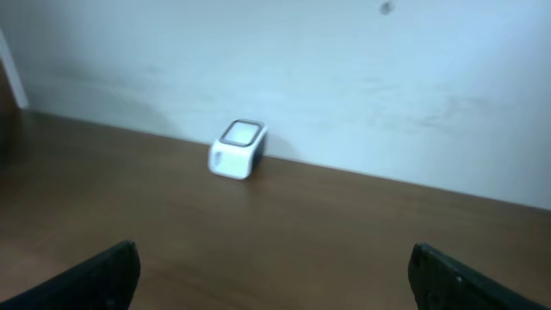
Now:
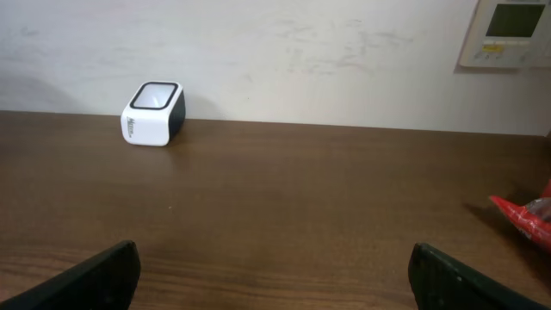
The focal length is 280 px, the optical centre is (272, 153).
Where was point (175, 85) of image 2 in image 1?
[260, 126]
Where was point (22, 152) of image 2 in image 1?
[130, 167]
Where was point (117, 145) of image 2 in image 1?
[202, 173]
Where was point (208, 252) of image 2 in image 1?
[277, 296]
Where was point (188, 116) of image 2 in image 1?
[266, 154]
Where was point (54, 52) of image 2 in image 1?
[167, 86]
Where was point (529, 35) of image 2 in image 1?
out of view
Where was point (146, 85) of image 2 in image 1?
[236, 122]
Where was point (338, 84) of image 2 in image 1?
[418, 144]
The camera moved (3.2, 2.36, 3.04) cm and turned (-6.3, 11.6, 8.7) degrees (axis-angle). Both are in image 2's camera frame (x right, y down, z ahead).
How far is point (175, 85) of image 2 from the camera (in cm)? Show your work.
Match in image 1: (260, 126)
Lens distortion: small
Corrected for the turn = (260, 126) rotated by (6.3, -11.6, -8.7) degrees = (195, 100)
Parallax in x = 195 - 175 = 20 px
Pixels from centre = 195 - 272 = -77 px
Depth = (focal length * move right - pixels from centre * move ahead) / parallax = (280 * 3.2 - (-77) * 3.04) / 20 = (896 - (-234.08)) / 20 = 1130.08 / 20 = 56.5 cm
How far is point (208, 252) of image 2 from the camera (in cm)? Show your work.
Match in image 1: (277, 296)
Lens distortion: small
Corrected for the turn = (277, 296) rotated by (6.3, -11.6, -8.7) degrees = (240, 262)
Parallax in x = 240 - 208 = 32 px
Pixels from centre = 240 - 272 = -32 px
Depth = (focal length * move right - pixels from centre * move ahead) / parallax = (280 * 3.2 - (-32) * 3.04) / 32 = (896 - (-97.28)) / 32 = 993.28 / 32 = 31.0 cm
